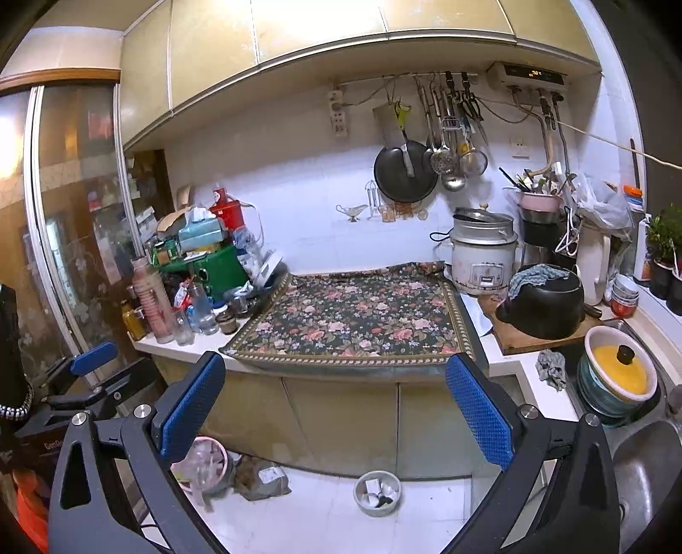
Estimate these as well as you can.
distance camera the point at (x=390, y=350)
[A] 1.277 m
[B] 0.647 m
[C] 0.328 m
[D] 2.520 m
[B] 0.647 m
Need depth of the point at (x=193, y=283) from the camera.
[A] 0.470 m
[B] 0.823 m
[B] 0.823 m
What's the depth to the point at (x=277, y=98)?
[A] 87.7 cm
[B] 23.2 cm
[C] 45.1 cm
[A] 87.7 cm
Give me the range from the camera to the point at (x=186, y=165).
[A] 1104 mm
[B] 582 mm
[A] 1104 mm
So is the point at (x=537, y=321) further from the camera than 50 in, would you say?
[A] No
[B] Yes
[A] No
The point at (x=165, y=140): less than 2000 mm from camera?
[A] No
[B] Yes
[B] Yes
